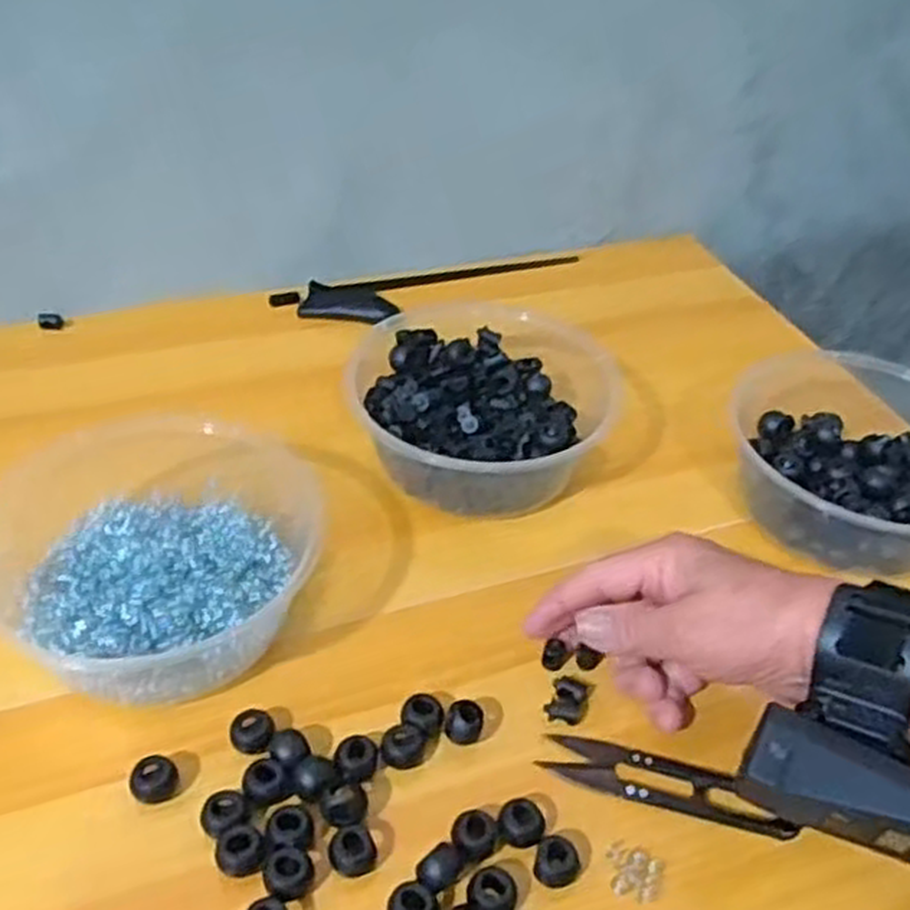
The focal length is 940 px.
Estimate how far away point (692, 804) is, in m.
0.365
